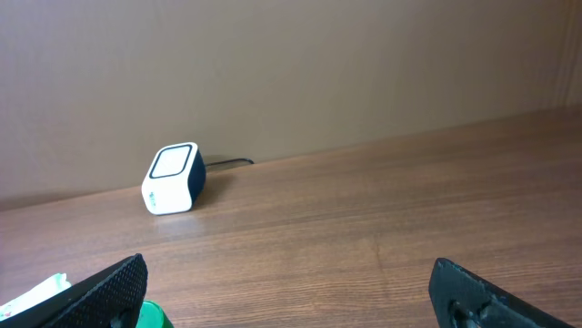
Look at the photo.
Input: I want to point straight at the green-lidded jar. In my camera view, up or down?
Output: down
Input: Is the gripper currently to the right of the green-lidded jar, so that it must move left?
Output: yes
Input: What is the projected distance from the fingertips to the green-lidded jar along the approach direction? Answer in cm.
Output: 9 cm
